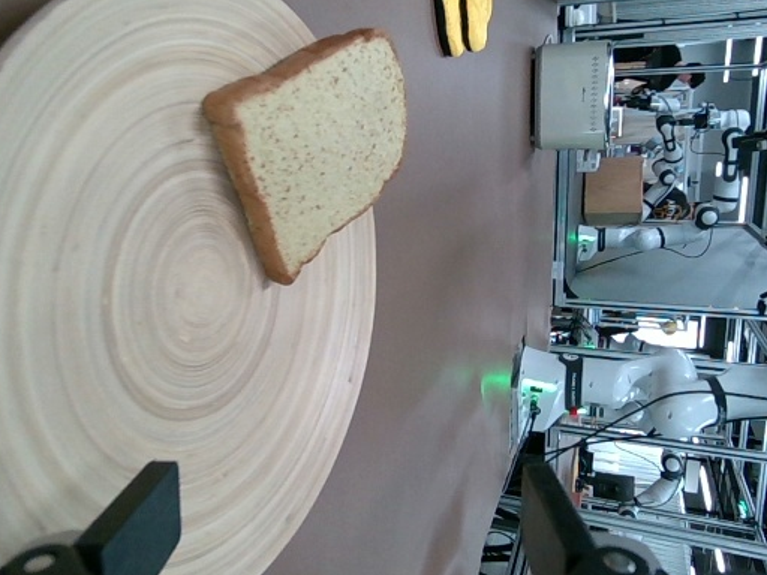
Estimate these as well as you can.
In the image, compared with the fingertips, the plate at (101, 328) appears higher.
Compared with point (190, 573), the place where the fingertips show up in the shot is higher.
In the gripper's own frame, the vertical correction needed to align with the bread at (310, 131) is 12 centimeters up.
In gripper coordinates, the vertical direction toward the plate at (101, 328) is up.
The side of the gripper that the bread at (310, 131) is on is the left.
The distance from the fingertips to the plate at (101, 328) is 13 centimeters.
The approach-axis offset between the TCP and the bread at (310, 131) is 17 centimeters.
